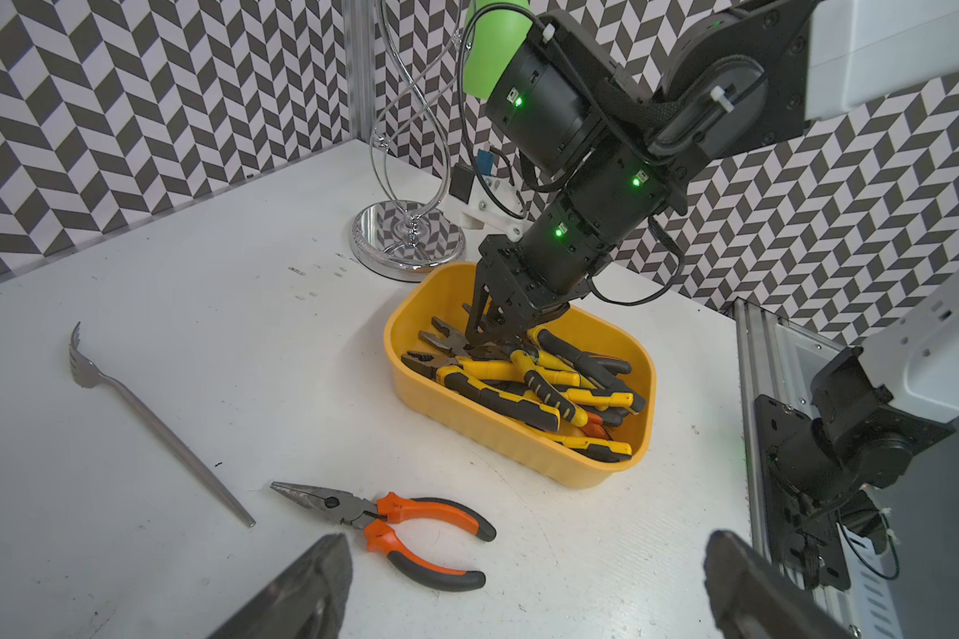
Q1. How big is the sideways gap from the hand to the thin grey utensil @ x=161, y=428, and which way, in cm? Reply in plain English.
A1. Laterally, the thin grey utensil @ x=161, y=428 lies away from the gripper tips by 26.6 cm left.

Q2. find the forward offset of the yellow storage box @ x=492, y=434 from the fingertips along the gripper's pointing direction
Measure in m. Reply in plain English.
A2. The remaining forward travel before the fingers are even with the yellow storage box @ x=492, y=434 is 0.177 m.

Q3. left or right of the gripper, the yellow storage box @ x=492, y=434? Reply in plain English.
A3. With the gripper as reference, the yellow storage box @ x=492, y=434 sits to the left.

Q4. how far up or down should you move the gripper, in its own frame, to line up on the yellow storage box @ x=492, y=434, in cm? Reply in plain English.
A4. In the end effector's frame, the vertical correction needed to align with the yellow storage box @ x=492, y=434 is 12.4 cm down.

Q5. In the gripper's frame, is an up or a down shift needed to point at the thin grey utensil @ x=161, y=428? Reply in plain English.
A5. In the tool frame, pointing straight at the thin grey utensil @ x=161, y=428 requires the gripper to move down.

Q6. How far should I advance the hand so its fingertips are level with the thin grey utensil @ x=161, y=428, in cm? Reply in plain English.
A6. Measured along the approach axis, the fingertips are short of the thin grey utensil @ x=161, y=428 by 16.1 cm.

